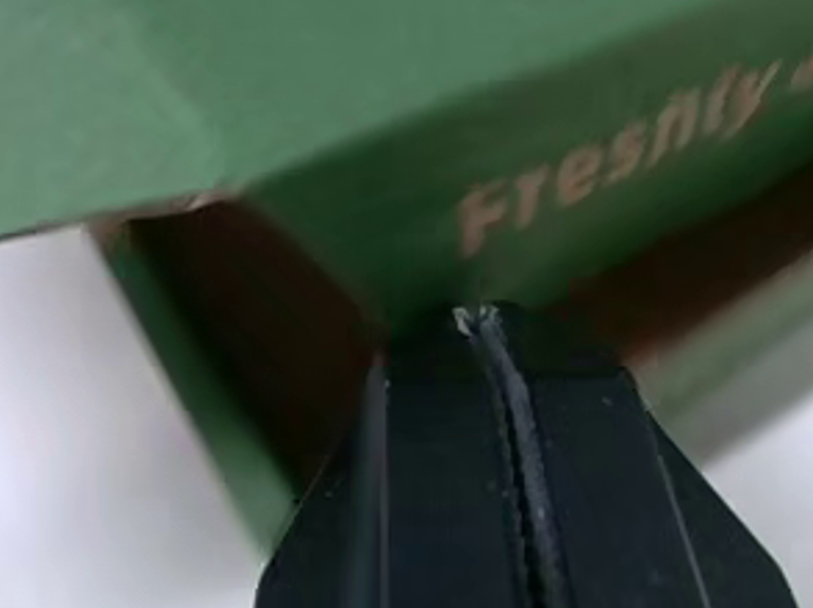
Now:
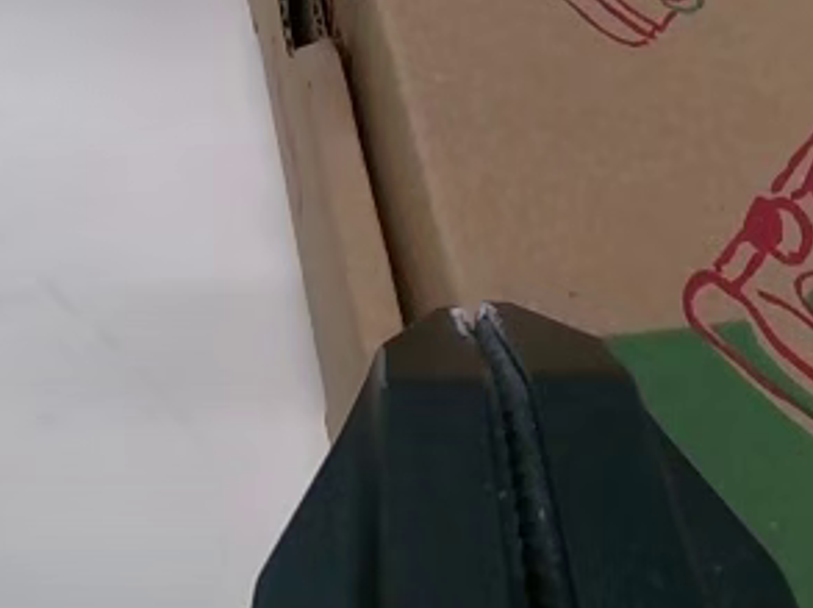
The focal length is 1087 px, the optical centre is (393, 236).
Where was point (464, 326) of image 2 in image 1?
on the gripper
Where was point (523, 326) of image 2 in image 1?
on the gripper
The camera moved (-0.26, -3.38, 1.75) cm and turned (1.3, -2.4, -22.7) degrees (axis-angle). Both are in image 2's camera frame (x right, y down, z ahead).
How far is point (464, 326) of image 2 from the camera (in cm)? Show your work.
Same point in image 1: it moves with the camera, so can't triangulate
Depth by eye ≈ 9.1 cm
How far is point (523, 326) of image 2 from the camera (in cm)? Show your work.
Same point in image 1: it moves with the camera, so can't triangulate
Depth by eye ≈ 8.8 cm
